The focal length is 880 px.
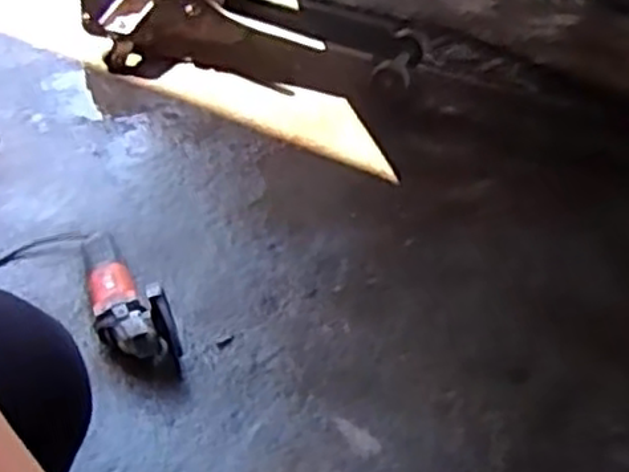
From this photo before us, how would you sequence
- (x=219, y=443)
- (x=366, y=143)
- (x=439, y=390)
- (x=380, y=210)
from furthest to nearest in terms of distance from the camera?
(x=366, y=143)
(x=380, y=210)
(x=439, y=390)
(x=219, y=443)

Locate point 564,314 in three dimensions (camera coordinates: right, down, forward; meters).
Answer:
(0.354, 0.113, 1.285)

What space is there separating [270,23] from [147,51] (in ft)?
0.91

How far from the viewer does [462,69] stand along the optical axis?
6.767 ft

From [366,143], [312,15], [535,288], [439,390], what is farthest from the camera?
[312,15]

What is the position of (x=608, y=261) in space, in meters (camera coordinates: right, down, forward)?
(0.449, 0.041, 1.398)

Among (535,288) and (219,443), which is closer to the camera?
(219,443)

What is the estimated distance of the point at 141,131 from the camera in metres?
1.63

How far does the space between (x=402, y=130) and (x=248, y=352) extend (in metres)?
0.71

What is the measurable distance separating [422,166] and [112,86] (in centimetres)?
67.1

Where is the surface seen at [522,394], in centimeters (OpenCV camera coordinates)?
(26.4, 20.3, 114.4)

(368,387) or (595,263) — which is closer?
(368,387)

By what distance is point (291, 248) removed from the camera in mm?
1382

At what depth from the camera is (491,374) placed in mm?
1167

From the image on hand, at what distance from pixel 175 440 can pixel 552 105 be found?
1.20 meters

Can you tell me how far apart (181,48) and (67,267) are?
75.8 centimetres

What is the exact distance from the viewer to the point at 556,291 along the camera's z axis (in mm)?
1328

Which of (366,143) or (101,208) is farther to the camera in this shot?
(366,143)

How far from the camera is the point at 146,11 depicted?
1.85m

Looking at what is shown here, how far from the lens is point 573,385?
116.8 centimetres

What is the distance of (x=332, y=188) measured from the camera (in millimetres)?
1534

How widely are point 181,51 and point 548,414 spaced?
3.799 feet

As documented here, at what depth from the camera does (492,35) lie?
7.556 ft
